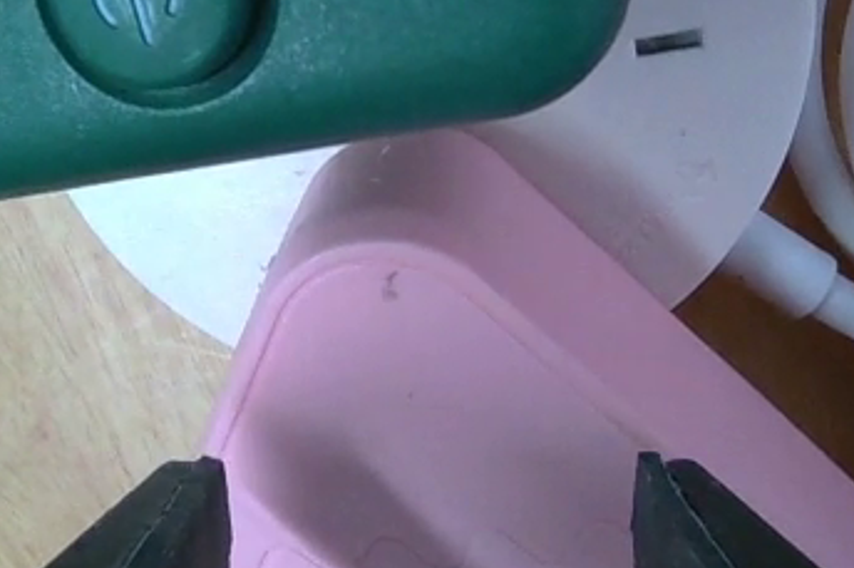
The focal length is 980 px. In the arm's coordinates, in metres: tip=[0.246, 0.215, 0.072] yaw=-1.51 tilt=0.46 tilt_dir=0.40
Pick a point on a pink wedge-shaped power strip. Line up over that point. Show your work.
Pink wedge-shaped power strip: at (455, 378)
Going straight down, the gripper lands at: (441, 483)
Offset right in the picture ≈ 0.002 m
Offset up in the picture ≈ 0.012 m
Picture right, in the arm's axes = (cos(yaw), sin(yaw)) = (cos(-1.51), sin(-1.51)) = (0.061, -0.998)
Picture up, in the arm's axes = (-sin(yaw), cos(yaw)) = (0.998, 0.061)
Move = offset right × picture right + offset up × picture up = 0.002 × (0.061, -0.998) + 0.012 × (0.998, 0.061) = (0.012, -0.001) m
Goal = tip + move = (0.246, 0.215) + (0.012, -0.001) = (0.258, 0.214) m
Distance to move = √(0.012² + (-0.001)²) = 0.012 m
Lined up to begin with (within 0.02 m)? 0.012 < 0.02, so yes
